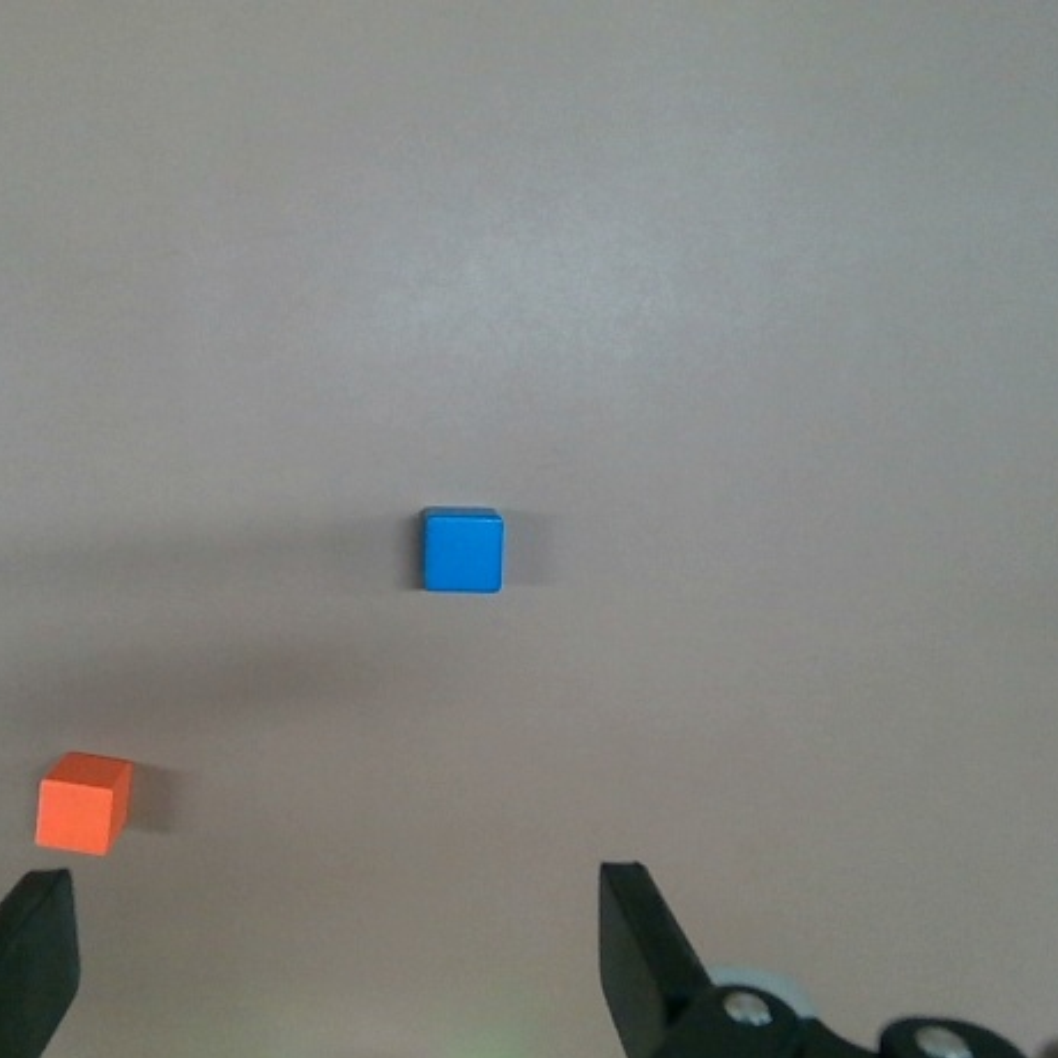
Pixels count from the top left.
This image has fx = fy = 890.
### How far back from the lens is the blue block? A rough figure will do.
22 in.

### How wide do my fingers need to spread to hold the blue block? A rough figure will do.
2 in.

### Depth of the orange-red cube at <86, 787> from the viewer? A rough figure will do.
24 in.

